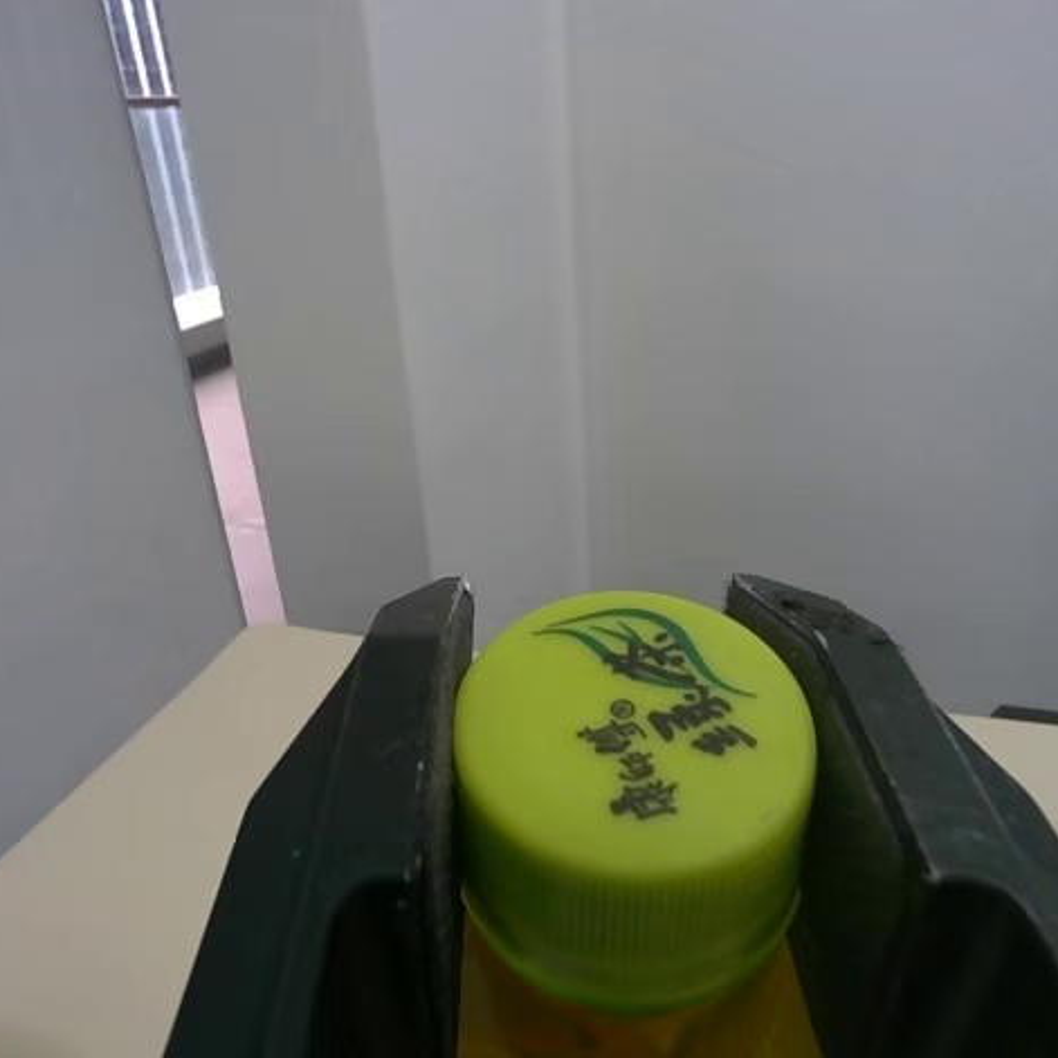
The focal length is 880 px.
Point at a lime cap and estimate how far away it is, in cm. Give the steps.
Location: (636, 753)
Endpoints: (634, 594), (634, 1011)
Size in the image = 1011 - 594 = 417 px
Real size ≈ 3.6 cm
Depth = focal length × real size / size in the image = 880 × 3.6 / 417 = 7.6 cm
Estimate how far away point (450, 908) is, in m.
0.067
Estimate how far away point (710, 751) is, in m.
0.070
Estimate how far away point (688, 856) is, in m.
0.063
